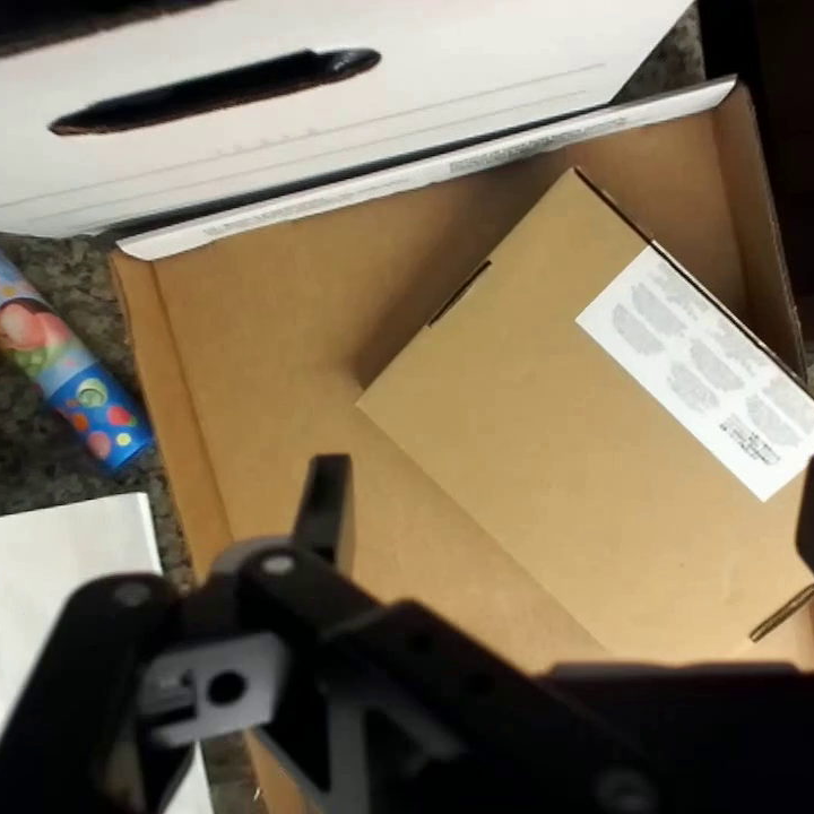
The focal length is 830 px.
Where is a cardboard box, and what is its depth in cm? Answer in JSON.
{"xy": [586, 403], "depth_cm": 41.1}
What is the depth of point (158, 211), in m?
0.419
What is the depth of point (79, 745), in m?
0.083
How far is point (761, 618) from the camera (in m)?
0.410
